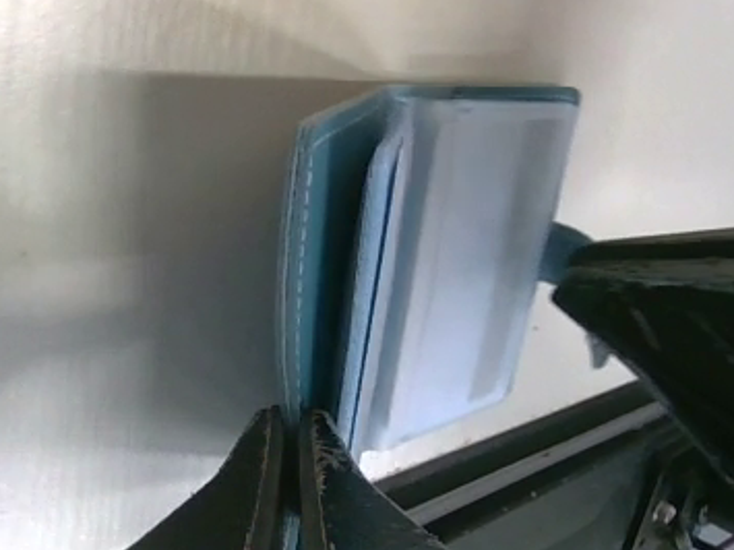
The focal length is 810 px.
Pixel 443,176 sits 19.3 cm from the camera.
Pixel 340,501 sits 9.6 cm from the camera.
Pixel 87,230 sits 14.7 cm from the camera.
